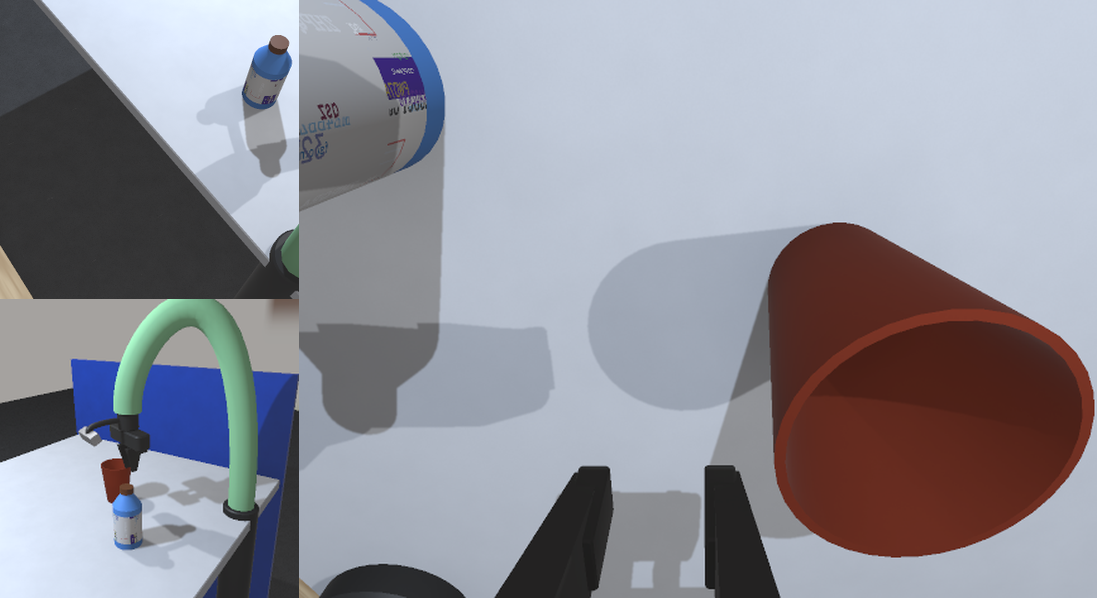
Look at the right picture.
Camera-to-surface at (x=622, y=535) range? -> roughly 29.4 cm
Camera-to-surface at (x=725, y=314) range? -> roughly 23.3 cm
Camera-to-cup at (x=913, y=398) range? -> roughly 19.1 cm
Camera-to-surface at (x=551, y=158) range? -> roughly 20.2 cm
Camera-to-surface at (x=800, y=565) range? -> roughly 30.8 cm
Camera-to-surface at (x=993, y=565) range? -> roughly 31.1 cm
